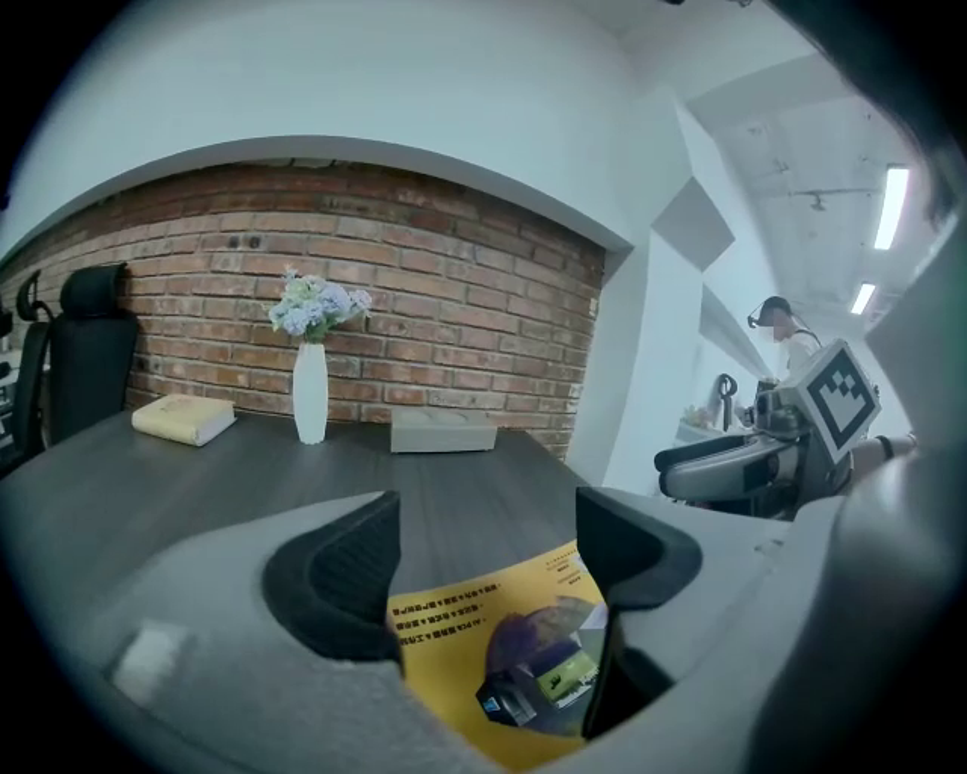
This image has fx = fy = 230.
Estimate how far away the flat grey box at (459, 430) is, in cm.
52.0
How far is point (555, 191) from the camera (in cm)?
47.1
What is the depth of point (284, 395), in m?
0.483
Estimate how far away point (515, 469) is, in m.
0.487
